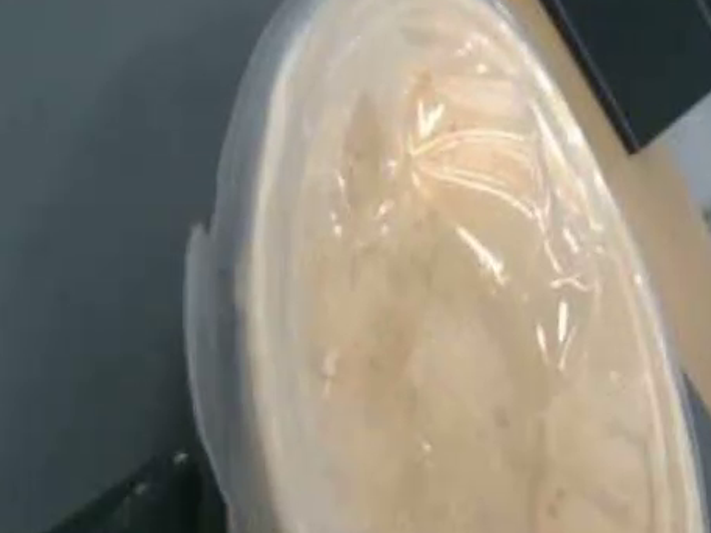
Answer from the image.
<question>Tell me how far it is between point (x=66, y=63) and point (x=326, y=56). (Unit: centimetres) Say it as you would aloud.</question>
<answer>eight centimetres</answer>
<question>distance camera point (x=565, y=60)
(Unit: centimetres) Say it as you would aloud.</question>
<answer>fifty-three centimetres</answer>
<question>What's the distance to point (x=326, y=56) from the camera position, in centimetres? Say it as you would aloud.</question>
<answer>fifteen centimetres</answer>
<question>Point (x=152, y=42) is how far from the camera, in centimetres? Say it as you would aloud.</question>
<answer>twenty-two centimetres</answer>
